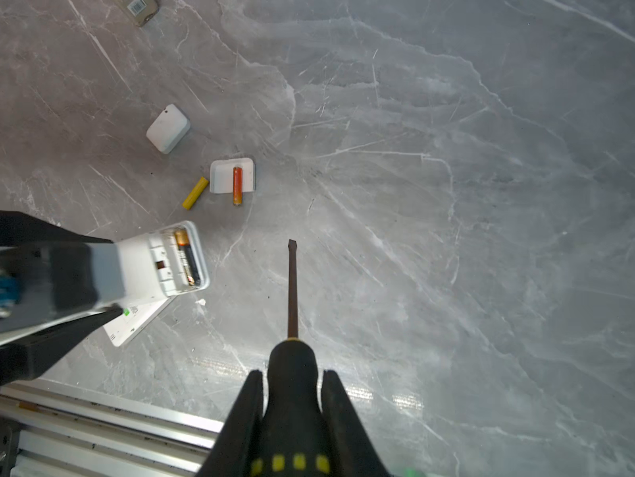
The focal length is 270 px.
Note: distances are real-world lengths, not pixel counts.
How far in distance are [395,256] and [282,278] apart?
0.413 ft

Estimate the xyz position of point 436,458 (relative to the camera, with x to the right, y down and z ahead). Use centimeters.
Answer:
(11.3, 19.7, 27.5)

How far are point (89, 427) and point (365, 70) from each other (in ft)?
1.780

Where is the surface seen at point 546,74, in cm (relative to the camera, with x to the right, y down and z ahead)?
(22.9, -15.5, 29.0)

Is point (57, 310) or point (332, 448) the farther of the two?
point (57, 310)

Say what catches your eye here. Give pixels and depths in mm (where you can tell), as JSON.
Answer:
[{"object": "screwdriver", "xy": [292, 289]}, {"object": "yellow battery", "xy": [195, 193], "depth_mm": 317}, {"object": "orange-red battery", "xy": [237, 185], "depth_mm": 309}, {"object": "grey marbled table", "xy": [457, 206], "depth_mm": 290}]

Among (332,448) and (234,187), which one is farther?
(234,187)

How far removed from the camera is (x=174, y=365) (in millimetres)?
313

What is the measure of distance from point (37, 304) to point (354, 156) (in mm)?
282

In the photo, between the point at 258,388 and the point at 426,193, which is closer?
the point at 258,388

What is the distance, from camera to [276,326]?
0.302 metres

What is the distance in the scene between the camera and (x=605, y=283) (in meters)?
0.271

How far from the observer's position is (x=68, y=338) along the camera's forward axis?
0.544 feet

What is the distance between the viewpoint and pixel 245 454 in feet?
0.200

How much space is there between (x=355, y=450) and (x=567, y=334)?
0.305 meters

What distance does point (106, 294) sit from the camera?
12.1 cm

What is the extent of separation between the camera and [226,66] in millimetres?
334

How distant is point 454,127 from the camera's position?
296mm
